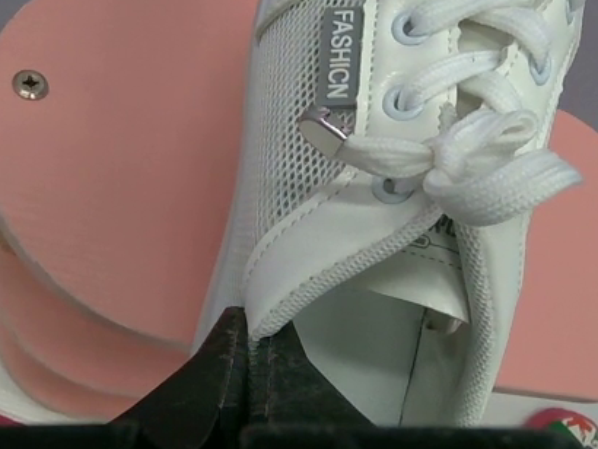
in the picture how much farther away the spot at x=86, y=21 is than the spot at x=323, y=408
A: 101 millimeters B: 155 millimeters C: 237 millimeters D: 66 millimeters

B

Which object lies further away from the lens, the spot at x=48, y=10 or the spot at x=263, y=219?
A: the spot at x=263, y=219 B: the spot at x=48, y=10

B

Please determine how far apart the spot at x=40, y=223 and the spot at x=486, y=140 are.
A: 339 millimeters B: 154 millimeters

B

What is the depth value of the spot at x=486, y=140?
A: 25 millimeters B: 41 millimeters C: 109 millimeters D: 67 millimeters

C

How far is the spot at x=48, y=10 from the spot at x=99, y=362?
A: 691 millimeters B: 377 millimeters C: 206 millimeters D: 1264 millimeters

C

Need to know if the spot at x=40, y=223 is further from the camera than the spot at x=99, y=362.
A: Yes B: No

B

